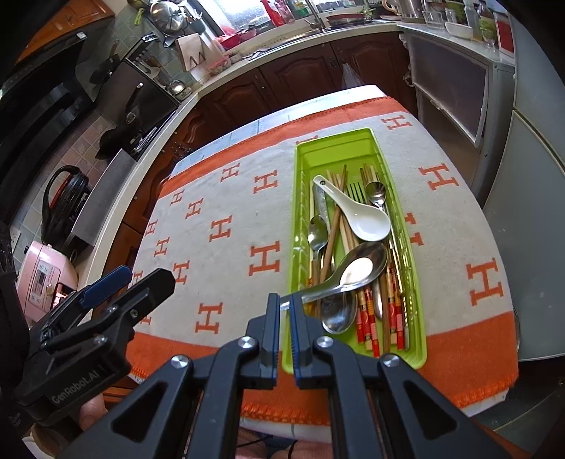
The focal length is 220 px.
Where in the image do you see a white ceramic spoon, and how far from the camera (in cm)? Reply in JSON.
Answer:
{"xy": [360, 215], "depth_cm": 23.5}

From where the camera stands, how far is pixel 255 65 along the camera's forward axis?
756mm

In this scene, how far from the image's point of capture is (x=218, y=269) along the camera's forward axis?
1.026ft

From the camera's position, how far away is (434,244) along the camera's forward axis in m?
0.194

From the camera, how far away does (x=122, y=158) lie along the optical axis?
54.3cm

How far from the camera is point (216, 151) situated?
21.05 inches

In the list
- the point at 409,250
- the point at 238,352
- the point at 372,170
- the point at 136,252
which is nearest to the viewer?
the point at 238,352

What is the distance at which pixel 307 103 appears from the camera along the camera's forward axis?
18.53 inches

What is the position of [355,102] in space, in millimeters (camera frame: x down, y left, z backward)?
(-309, -159, -379)

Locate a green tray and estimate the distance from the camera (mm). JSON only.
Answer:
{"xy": [367, 139], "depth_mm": 272}

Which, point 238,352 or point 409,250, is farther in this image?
point 409,250

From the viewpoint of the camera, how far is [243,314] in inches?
10.11

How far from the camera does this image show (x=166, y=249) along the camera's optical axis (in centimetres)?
40.3

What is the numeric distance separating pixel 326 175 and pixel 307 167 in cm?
3.3

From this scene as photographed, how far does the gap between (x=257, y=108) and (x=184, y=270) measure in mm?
986

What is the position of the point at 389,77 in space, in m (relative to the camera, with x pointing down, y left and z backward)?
(-0.825, -0.526, -0.733)

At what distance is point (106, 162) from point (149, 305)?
1283mm

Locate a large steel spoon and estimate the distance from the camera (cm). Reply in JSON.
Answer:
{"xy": [357, 268], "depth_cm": 21.0}

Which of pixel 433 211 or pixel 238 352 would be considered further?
pixel 433 211

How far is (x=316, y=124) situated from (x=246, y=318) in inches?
14.96

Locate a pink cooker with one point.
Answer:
[46,278]
